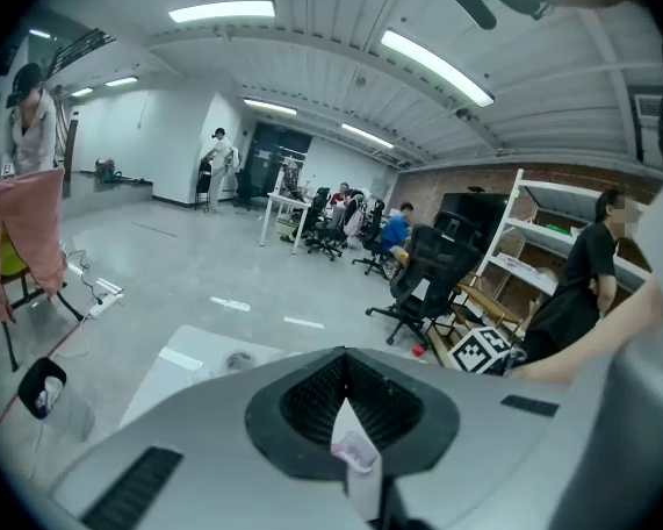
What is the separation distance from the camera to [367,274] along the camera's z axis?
9.113ft

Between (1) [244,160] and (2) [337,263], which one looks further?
(1) [244,160]

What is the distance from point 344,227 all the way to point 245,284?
1716 mm

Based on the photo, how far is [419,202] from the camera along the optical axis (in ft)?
12.35

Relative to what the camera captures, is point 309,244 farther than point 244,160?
No

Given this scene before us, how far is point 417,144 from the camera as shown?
3.39m

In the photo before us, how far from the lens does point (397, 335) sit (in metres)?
1.53

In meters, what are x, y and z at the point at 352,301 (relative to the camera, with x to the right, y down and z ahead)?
(0.224, 0.399, 1.873)

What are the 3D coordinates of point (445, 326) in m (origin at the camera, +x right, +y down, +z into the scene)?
(1.186, 0.649, 1.584)

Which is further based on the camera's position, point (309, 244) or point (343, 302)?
point (309, 244)

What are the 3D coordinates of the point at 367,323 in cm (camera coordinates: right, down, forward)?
(33.4, 55.4, 158.6)

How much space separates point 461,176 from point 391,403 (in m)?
3.96

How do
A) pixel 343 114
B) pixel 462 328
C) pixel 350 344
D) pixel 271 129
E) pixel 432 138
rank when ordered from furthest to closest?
pixel 271 129
pixel 343 114
pixel 432 138
pixel 462 328
pixel 350 344

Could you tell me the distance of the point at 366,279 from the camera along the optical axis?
2.60 m

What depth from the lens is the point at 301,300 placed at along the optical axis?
1.61 m

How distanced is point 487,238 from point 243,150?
607.2 centimetres

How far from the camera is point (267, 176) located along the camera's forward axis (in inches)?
186.18

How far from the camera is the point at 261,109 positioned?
11.795 feet

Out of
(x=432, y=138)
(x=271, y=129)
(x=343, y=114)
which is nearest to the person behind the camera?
(x=432, y=138)

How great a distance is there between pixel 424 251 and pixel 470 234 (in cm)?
35.2

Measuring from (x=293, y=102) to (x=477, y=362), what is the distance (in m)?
4.74

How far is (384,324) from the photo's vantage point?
1.64 metres

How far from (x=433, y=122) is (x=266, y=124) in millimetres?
4473
